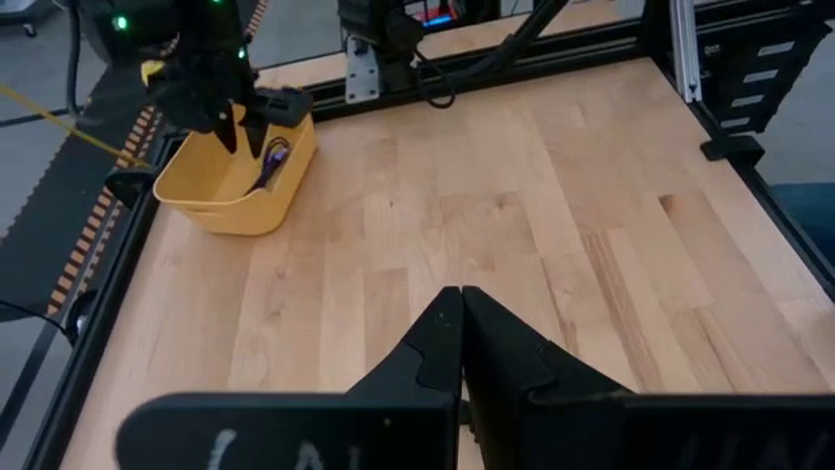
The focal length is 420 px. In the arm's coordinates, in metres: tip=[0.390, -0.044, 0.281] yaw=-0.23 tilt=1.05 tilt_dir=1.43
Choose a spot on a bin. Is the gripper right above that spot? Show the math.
Bin: pixel (223, 208)
Spot straight below the gripper: below the image
Gap right in the image ≈ -0.264 m
Gap up in the image ≈ 0.270 m
Image right, in the arm's axes = (cos(yaw), sin(yaw)) = (cos(-0.23), sin(-0.23)) = (0.974, -0.228)
Image up, in the arm's axes = (-sin(yaw), cos(yaw)) = (0.228, 0.974)
Move = gap right · image right + gap up · image up = -0.264 · (0.974, -0.228) + 0.270 · (0.228, 0.974) = (-0.196, 0.323) m
Goal = tip + move = (0.390, -0.044) + (-0.196, 0.323) = (0.194, 0.279) m
Distance to move = √((-0.196)² + 0.323²) = 0.378 m
Lined up (within 0.02 m)? 0.378 ≥ 0.02, so no
